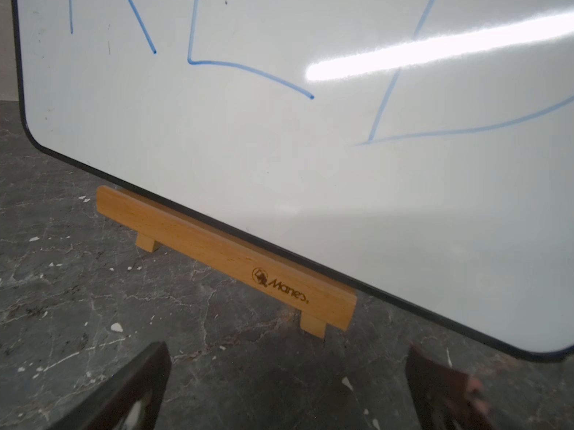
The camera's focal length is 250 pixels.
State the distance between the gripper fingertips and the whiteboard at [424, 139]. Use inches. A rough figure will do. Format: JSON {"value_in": 4}
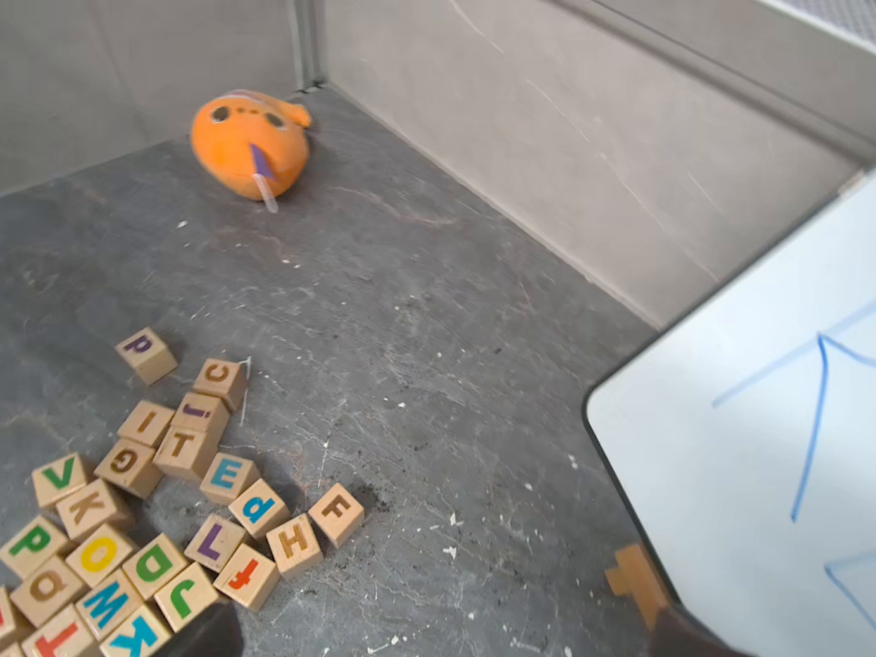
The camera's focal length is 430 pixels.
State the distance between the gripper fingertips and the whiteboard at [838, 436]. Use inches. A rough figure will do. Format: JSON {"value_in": 10}
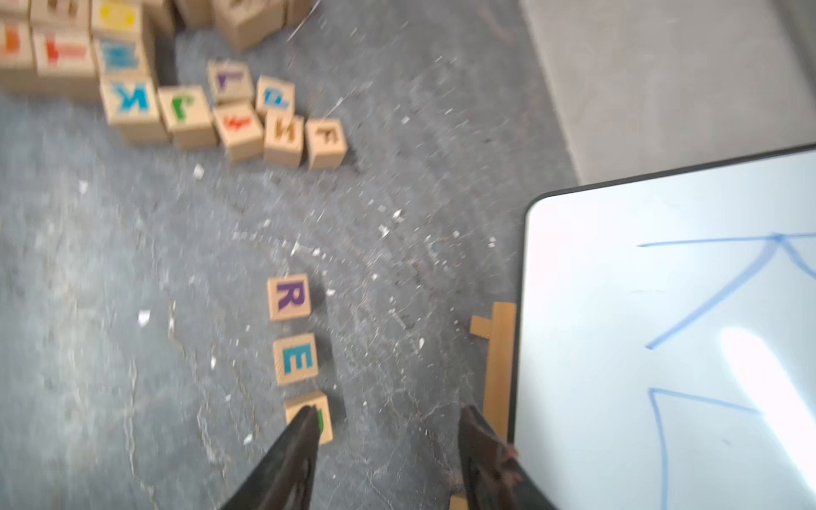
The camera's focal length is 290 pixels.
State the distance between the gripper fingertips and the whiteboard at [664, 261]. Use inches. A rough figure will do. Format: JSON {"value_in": 9}
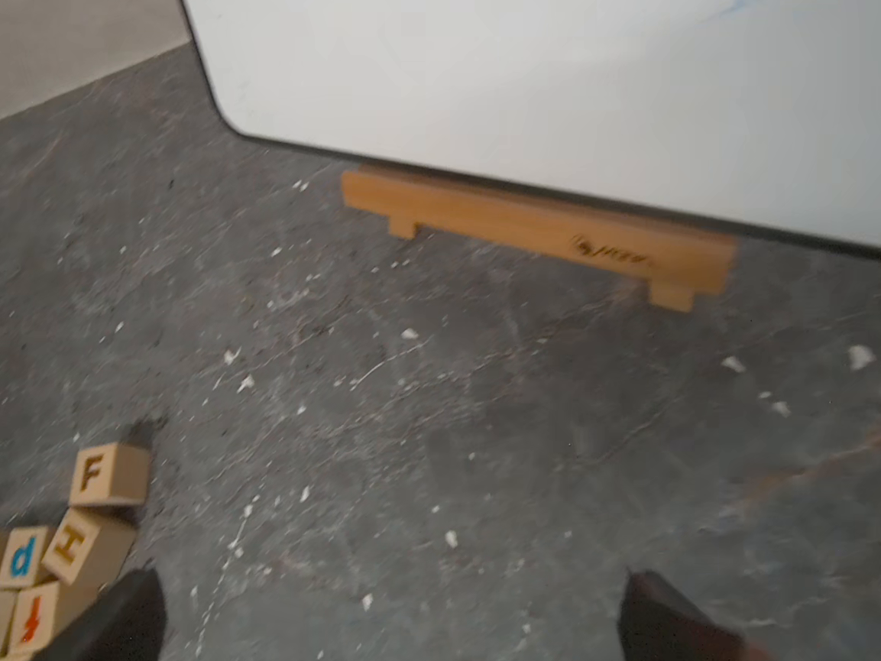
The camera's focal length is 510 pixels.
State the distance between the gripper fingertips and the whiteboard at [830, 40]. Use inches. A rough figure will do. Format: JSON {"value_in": 7}
